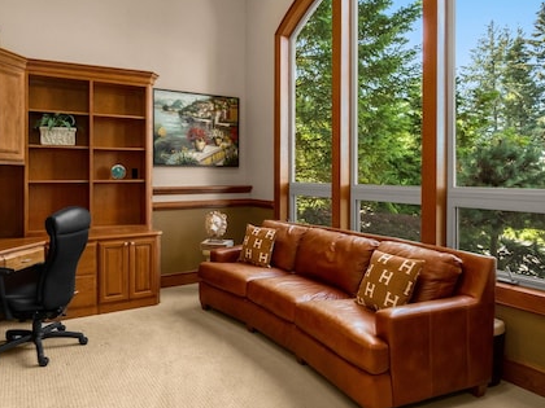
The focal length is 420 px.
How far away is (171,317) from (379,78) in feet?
9.66

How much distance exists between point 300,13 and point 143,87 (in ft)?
6.35

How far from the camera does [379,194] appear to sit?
390 centimetres

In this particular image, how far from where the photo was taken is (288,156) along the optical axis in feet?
16.4

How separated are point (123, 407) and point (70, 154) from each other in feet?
9.04

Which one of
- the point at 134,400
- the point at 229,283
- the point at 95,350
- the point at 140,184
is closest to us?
the point at 134,400

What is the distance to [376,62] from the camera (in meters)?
3.95

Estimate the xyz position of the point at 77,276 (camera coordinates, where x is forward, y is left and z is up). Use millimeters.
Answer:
(3788, 1808, -669)

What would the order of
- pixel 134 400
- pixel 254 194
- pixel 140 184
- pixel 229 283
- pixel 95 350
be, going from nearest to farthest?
pixel 134 400 < pixel 95 350 < pixel 229 283 < pixel 140 184 < pixel 254 194

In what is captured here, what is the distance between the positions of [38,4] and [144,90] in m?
1.34

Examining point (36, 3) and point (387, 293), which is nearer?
point (387, 293)

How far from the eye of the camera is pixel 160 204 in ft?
15.8

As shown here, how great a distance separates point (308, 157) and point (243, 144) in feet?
3.59

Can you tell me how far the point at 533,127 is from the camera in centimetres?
293

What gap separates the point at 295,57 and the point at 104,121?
2301 mm

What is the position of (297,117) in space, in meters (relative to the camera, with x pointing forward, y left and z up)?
(4.89, -0.28, 1.02)

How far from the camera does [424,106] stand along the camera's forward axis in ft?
11.0

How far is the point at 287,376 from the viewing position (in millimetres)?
2857

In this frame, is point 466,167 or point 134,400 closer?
point 134,400

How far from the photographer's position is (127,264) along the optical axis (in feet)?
13.2

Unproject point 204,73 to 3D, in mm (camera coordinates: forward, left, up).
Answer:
(5103, 857, 1640)

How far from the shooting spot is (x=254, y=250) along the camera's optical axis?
406cm
